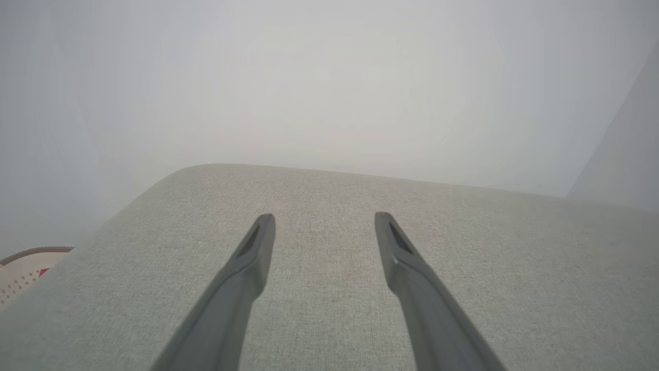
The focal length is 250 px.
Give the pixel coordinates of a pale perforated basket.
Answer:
(23, 270)

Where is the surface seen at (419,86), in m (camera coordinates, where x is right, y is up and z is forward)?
(0.209, 0.258, 0.577)

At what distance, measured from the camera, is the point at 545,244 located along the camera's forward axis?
332 millimetres

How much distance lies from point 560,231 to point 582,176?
58.6 centimetres

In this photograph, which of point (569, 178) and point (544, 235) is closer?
point (544, 235)

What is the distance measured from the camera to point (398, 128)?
24.67 inches

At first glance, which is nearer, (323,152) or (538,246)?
(538,246)

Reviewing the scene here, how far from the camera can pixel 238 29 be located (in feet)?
1.725

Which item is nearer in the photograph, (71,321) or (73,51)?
(71,321)

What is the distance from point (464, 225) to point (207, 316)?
36.5 centimetres

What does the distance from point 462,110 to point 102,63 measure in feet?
2.822

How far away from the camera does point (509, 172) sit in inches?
26.77

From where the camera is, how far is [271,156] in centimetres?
66.8

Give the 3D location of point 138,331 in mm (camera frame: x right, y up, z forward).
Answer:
(-158, -110, 202)

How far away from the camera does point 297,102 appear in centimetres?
60.0

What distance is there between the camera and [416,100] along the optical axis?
59.3cm

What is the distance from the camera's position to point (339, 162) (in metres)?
0.673

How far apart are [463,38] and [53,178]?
3.614ft
